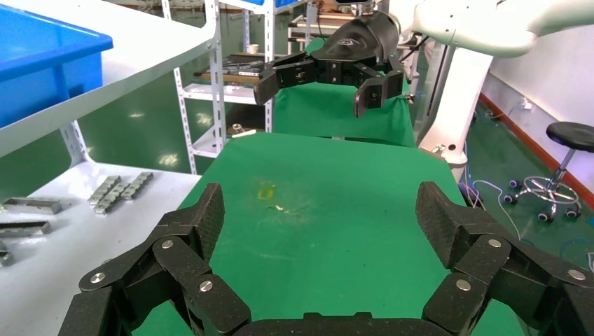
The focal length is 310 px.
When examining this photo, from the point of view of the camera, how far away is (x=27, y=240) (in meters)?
0.69

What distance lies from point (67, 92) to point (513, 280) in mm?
435

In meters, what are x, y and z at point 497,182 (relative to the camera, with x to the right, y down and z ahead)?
(1.622, 0.086, 2.455)

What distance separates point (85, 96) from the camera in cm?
35.6

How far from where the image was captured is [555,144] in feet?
8.75

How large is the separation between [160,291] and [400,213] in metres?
0.60

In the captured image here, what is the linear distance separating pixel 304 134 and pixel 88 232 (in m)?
0.99

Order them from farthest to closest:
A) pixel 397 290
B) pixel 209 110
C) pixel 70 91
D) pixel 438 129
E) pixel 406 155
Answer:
pixel 209 110
pixel 438 129
pixel 406 155
pixel 397 290
pixel 70 91

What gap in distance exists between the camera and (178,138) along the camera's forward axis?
2705 mm

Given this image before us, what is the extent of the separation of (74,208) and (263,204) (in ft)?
1.72

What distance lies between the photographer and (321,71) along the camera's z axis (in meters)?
0.38

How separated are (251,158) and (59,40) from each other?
0.47 m

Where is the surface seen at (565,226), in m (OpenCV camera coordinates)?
(1.827, 0.374, 2.060)

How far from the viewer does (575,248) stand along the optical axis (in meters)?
1.89

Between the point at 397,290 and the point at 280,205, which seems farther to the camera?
the point at 280,205

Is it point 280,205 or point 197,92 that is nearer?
point 280,205

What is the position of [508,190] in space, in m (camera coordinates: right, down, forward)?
(1.650, 0.149, 2.371)

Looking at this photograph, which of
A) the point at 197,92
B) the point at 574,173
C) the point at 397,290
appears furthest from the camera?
the point at 574,173

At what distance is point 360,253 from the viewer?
54.3cm

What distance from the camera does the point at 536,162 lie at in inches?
108.61

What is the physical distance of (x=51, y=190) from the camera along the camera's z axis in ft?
2.77

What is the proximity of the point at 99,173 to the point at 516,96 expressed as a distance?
3877 millimetres

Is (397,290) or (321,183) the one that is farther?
(321,183)
